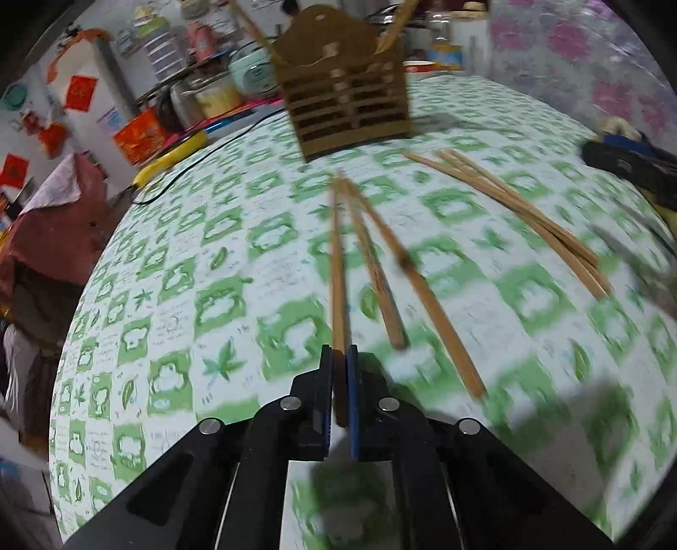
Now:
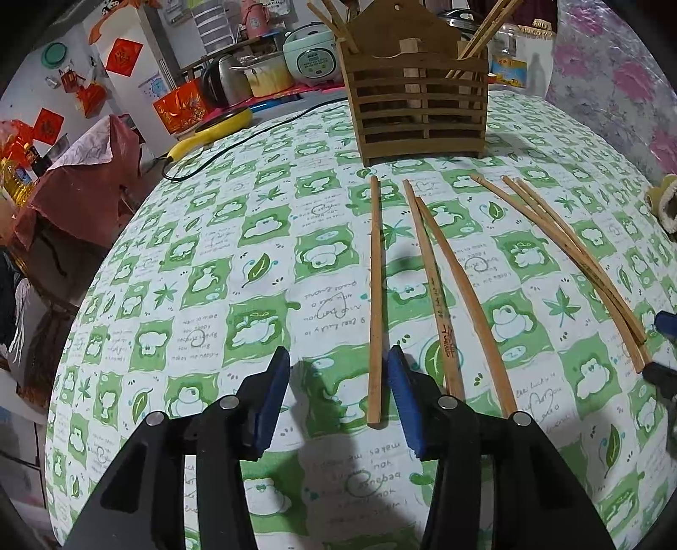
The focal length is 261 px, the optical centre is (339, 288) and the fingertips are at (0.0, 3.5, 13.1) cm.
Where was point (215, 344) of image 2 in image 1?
[187, 324]
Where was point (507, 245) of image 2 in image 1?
[431, 201]
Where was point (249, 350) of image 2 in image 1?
[214, 322]
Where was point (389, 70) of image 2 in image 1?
[315, 74]
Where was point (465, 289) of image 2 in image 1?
[391, 241]
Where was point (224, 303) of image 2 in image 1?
[192, 292]
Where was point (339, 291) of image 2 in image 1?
[284, 261]
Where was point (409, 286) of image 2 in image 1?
[341, 246]
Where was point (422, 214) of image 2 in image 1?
[352, 191]
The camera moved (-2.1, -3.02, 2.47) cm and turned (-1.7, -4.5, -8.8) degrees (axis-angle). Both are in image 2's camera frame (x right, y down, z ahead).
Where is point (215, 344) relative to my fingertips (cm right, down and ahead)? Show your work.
In image 1: (187, 324)
Lens distortion: too large to triangulate
Depth ~ 14.5 cm
Right of the camera ~ -7.6 cm
Down from the camera ~ 3.4 cm
From the fingertips = (right, down, depth) - fingertips = (-7.6, 3.4, 14.5) - (0.0, 3.5, 13.1) = (-7.6, -0.1, 1.4) cm
Between the fingers? no
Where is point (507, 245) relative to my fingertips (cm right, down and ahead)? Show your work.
In image 1: (431, 201)
Lens distortion: too large to triangulate
Depth ~ 15.4 cm
Right of the camera ~ 11.7 cm
Down from the camera ~ -3.0 cm
From the fingertips = (right, down, depth) - fingertips = (11.7, -3.0, 15.4) - (0.0, 3.5, 13.1) = (11.7, -6.5, 2.3) cm
Between the fingers? no
